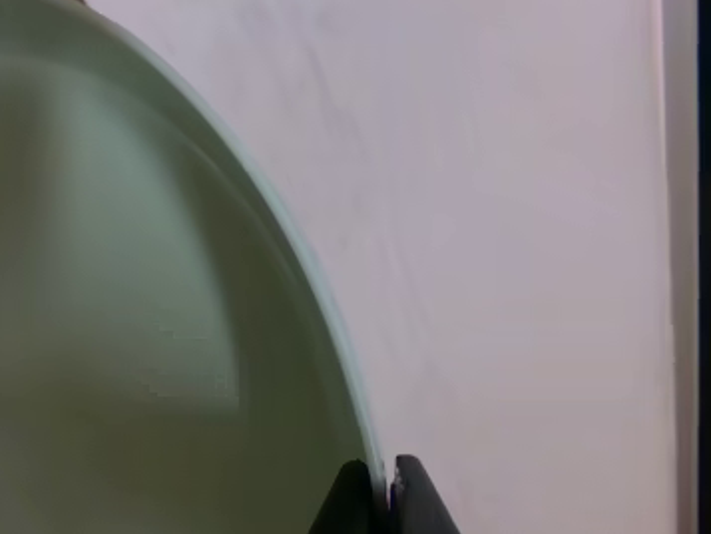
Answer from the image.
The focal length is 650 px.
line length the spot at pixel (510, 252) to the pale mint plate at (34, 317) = 40.9 cm
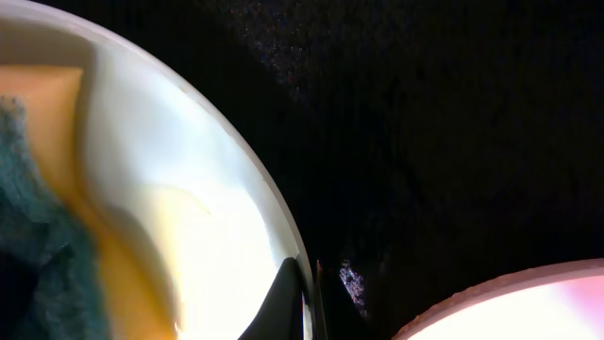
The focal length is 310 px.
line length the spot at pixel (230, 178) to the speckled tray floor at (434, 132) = 6.2 cm
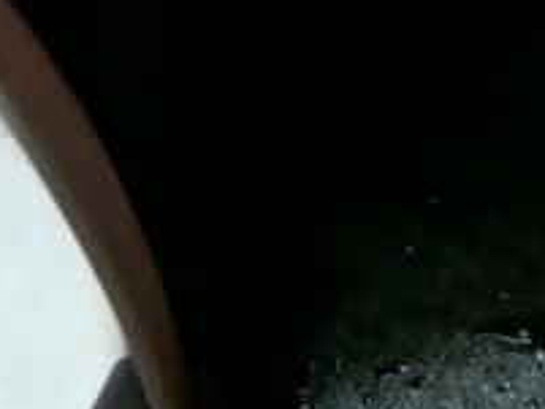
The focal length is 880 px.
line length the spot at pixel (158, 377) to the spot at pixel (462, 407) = 3.3 cm
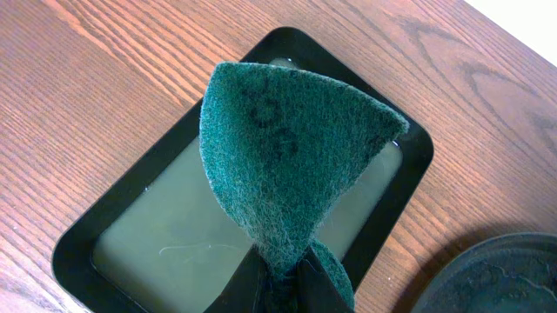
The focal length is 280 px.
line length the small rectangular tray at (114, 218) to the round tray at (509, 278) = 36.7 cm
